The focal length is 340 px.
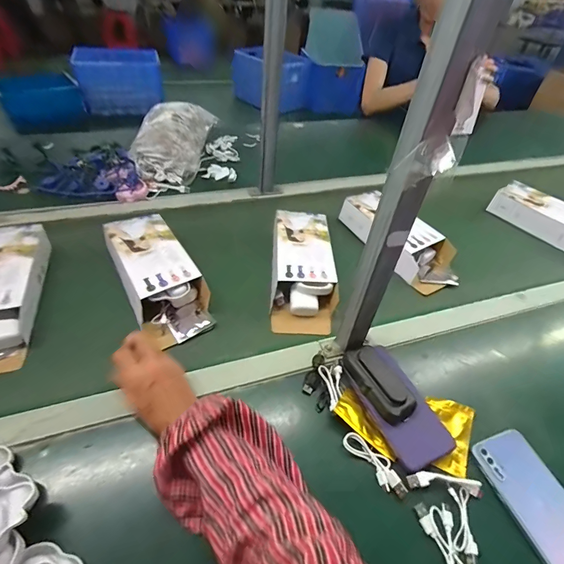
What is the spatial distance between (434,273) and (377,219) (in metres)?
0.376

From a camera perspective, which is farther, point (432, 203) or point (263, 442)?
point (432, 203)

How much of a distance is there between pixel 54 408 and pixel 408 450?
436 millimetres

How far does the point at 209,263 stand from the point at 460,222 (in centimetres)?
60.2

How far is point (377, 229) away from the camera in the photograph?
369 millimetres

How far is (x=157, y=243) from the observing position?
0.574 m

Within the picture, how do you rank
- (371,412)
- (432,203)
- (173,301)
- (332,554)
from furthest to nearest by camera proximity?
(432,203), (173,301), (371,412), (332,554)

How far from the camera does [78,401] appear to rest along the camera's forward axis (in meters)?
0.429

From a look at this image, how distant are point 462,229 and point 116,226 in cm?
73.7

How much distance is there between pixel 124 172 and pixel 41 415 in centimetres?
50.9

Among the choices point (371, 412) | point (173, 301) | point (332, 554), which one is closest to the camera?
point (332, 554)

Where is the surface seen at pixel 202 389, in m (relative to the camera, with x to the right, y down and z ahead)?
(-0.109, 0.145, 0.466)

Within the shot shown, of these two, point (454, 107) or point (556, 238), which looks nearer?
point (454, 107)

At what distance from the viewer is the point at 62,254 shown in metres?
0.692

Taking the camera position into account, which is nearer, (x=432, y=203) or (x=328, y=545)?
(x=328, y=545)

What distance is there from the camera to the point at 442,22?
0.245 meters

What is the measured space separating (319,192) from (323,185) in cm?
2.4

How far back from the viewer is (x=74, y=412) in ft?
1.382

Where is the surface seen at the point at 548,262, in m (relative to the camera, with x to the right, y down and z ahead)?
(0.572, -0.043, 0.737)

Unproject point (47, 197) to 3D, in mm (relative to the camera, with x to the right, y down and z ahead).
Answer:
(-560, -202, 820)

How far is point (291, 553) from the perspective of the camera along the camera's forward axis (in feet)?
0.861

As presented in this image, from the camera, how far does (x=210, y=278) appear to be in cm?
86.2

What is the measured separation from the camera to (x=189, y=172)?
80.8 centimetres
